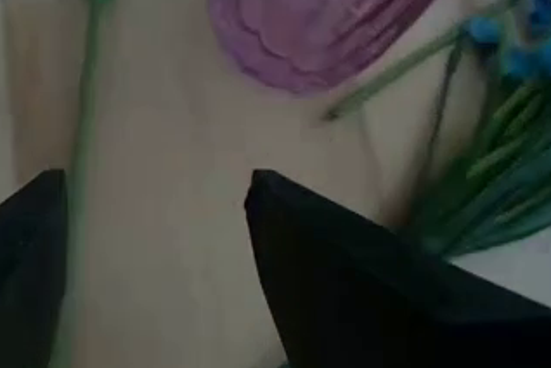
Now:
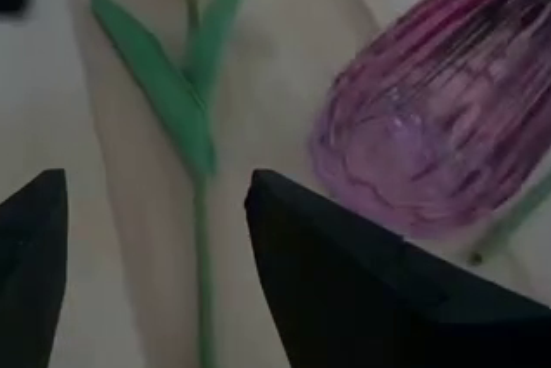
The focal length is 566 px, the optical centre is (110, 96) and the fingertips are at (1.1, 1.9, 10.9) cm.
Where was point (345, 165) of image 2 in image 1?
[239, 13]
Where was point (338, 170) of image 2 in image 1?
[232, 18]
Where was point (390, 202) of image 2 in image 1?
[272, 51]
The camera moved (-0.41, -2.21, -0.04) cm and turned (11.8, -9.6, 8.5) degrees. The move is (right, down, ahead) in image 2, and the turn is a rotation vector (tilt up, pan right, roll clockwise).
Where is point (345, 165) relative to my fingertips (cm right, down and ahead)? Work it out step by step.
Match in image 1: (239, 13)
Lens distortion: small
Corrected for the turn = (239, 13) rotated by (-11.8, 9.6, -8.5) degrees = (336, 103)
Disparity in y = 103 - 165 = -62 px
Pixels from centre = 103 - 96 = 7 px
Depth = (focal length * move down - pixels from centre * move ahead) / disparity = (566 * (-2.21) - 7 * (-0.04)) / (-62) = (-1250.86 - (-0.28)) / (-62) = -1250.58 / (-62) = 20.2 cm
Right of the camera = (x - centre x) * depth / focal length = (345 - 110) * 20.2 / 566 = 8.4 cm
Down from the camera = (y - centre y) * depth / focal length = (165 - 96) * 20.2 / 566 = 2.5 cm
From the fingertips = (right, down, depth) - fingertips = (8.4, 2.5, 20.2) - (1.1, 1.9, 10.9) = (7.3, 0.6, 9.3) cm
Would closing now pinch that exact spot? no
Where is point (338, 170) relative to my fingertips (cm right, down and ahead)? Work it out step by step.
Match in image 1: (232, 18)
Lens distortion: small
Corrected for the turn = (232, 18) rotated by (-11.8, 9.6, -8.5) degrees = (329, 109)
Disparity in y = 109 - 170 = -61 px
Pixels from centre = 109 - 96 = 13 px
Depth = (focal length * move down - pixels from centre * move ahead) / disparity = (566 * (-2.21) - 13 * (-0.04)) / (-61) = (-1250.86 - (-0.52)) / (-61) = -1250.34 / (-61) = 20.5 cm
Right of the camera = (x - centre x) * depth / focal length = (338 - 110) * 20.5 / 566 = 8.3 cm
Down from the camera = (y - centre y) * depth / focal length = (170 - 96) * 20.5 / 566 = 2.7 cm
From the fingertips = (right, down, depth) - fingertips = (8.3, 2.7, 20.5) - (1.1, 1.9, 10.9) = (7.2, 0.8, 9.6) cm
Would closing now pinch that exact spot? no
